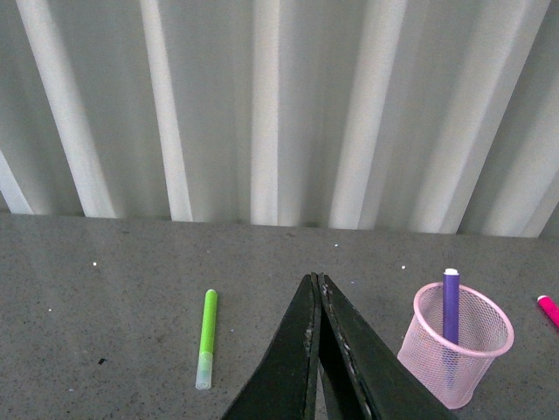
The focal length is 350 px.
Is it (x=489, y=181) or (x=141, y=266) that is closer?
(x=141, y=266)

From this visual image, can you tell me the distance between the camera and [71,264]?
1.700 feet

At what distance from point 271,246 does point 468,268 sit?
32.3cm

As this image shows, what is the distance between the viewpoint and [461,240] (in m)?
0.630

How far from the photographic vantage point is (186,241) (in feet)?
1.916

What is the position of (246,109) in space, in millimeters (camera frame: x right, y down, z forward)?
(-52, -166, 551)

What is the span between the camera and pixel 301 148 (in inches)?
22.25

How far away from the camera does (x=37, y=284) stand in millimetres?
479

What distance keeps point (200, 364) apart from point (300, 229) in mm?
313

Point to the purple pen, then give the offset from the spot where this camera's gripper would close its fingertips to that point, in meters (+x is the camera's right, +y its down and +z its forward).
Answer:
(451, 303), offset (0.168, 0.069, 0.255)

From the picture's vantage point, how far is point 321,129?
0.568 meters

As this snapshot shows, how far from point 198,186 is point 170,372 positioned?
0.312 metres

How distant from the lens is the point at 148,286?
485mm

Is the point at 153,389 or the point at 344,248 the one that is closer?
the point at 153,389

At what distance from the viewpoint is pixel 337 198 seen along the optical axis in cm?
62.0

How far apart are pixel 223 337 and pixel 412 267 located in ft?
1.044

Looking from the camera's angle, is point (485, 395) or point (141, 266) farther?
point (141, 266)

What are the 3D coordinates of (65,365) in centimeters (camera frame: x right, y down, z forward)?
(-23.3, 16.3, 37.5)

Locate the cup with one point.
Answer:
[457,344]
